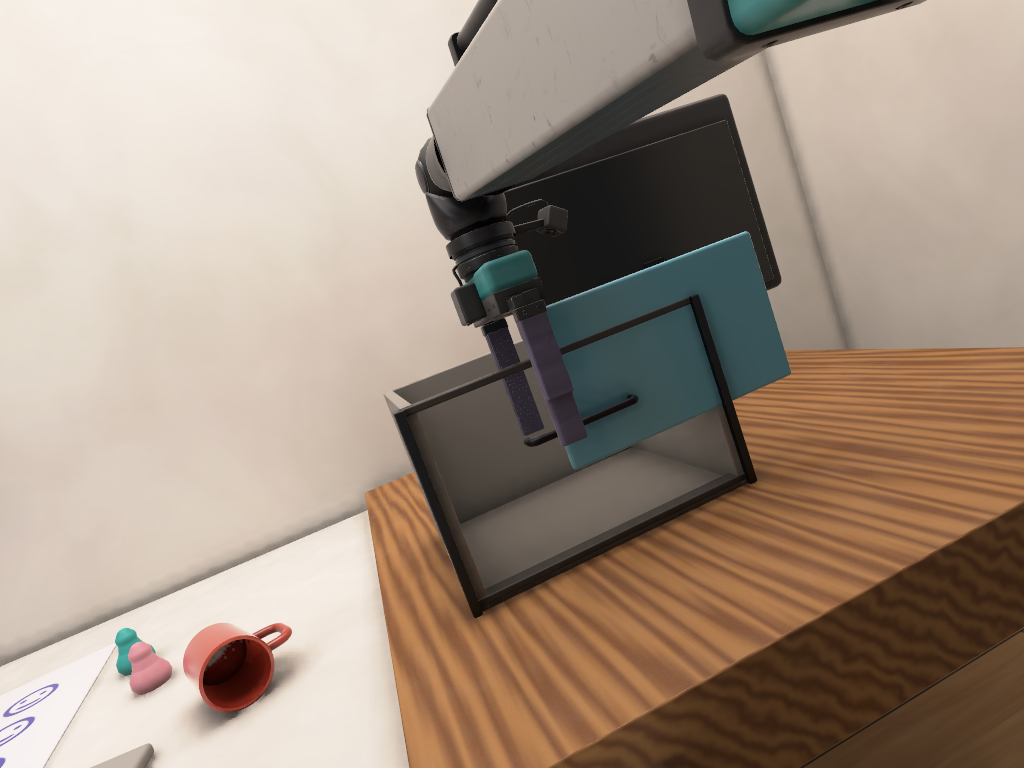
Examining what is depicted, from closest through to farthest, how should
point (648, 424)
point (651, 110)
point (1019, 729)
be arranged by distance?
1. point (651, 110)
2. point (648, 424)
3. point (1019, 729)

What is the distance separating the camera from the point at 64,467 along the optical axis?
123.5 cm

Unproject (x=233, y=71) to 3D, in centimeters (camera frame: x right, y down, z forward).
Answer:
(-56.4, -63.3, 128.2)

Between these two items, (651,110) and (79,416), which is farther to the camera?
(79,416)

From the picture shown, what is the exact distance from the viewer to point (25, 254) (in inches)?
47.35

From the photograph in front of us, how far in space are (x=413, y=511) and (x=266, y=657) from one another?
1.220ft

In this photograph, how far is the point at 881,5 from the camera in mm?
194

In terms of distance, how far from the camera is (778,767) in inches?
17.57

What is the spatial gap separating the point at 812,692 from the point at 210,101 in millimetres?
1404

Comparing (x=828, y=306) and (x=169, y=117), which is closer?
(x=169, y=117)

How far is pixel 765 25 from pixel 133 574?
4.795ft

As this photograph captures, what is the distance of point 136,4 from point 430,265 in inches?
29.42

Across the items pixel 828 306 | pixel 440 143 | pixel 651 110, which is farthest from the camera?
pixel 828 306

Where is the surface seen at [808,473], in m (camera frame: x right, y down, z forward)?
(0.318, 0.096, 0.679)

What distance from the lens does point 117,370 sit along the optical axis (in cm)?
125.1

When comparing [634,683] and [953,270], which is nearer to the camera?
[634,683]

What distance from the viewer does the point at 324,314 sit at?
1.348 m

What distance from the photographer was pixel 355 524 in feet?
4.229

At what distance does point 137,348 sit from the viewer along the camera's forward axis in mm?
1259

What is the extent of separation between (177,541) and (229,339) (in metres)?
0.426

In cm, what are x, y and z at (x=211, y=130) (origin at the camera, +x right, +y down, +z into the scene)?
(-60.6, -51.1, 127.6)

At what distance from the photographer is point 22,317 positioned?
3.956 ft

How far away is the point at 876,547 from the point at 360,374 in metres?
1.076
